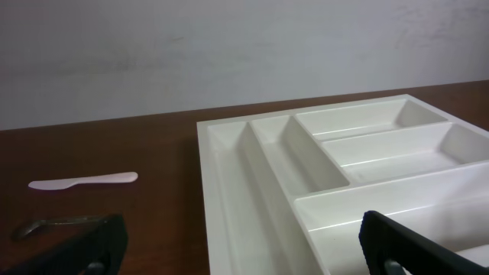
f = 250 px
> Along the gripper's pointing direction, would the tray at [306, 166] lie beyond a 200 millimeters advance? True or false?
True
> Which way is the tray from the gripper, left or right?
Right
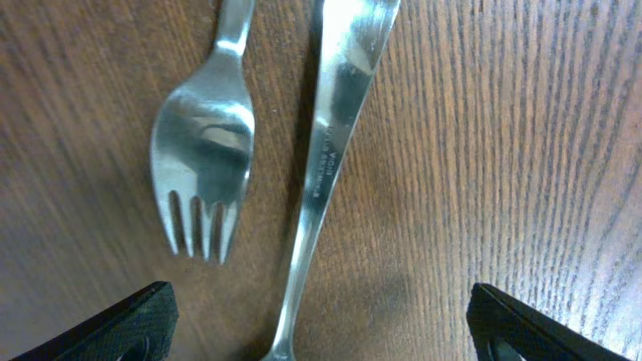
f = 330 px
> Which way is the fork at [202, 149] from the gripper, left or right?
Left
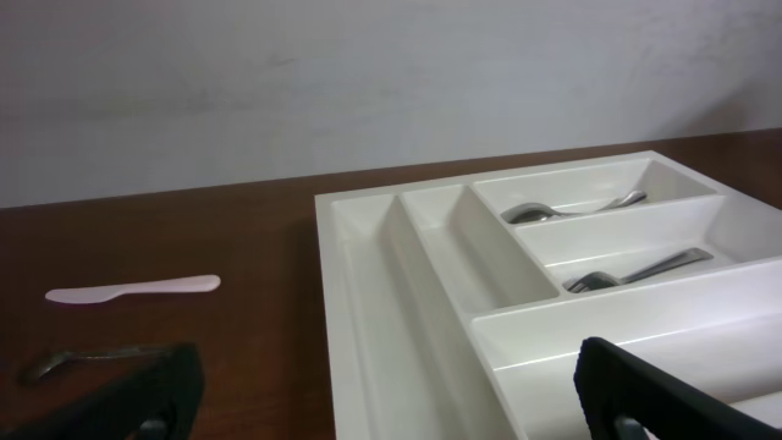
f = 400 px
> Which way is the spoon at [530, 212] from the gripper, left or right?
Right
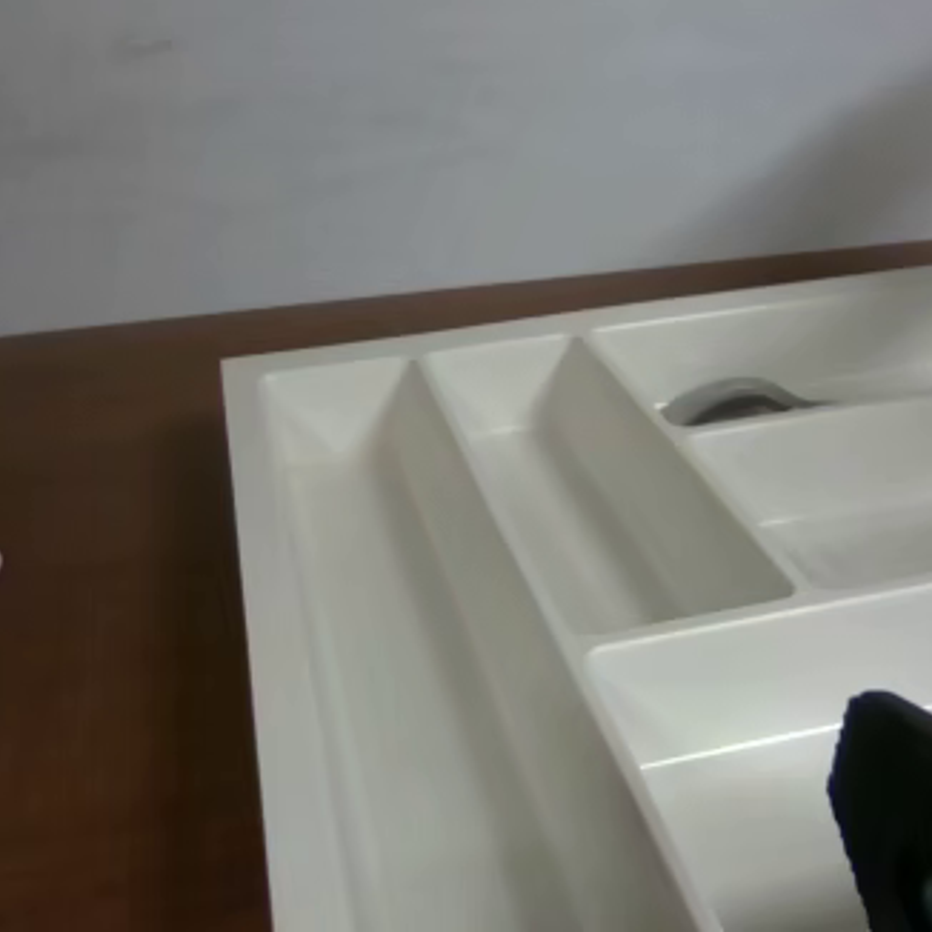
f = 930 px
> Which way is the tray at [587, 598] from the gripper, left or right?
Right
